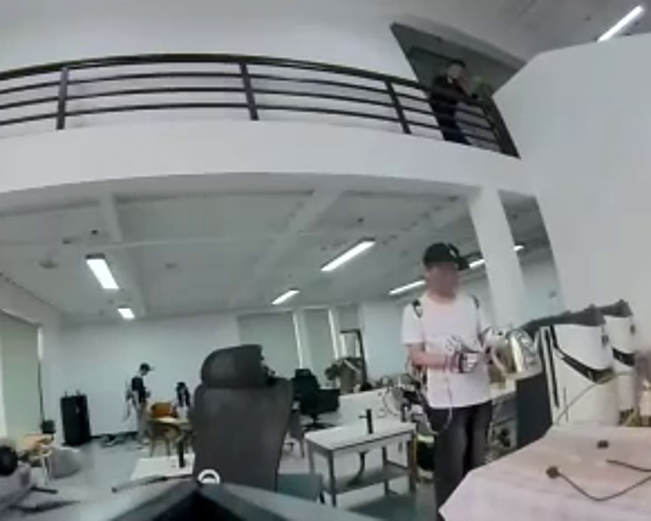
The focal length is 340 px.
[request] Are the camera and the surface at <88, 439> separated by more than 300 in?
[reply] no
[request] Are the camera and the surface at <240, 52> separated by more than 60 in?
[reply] yes
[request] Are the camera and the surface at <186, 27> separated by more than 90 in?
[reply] yes
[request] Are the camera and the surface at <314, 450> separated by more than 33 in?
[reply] yes
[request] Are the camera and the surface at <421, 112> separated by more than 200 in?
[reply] no
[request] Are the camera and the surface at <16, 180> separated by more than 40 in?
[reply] yes
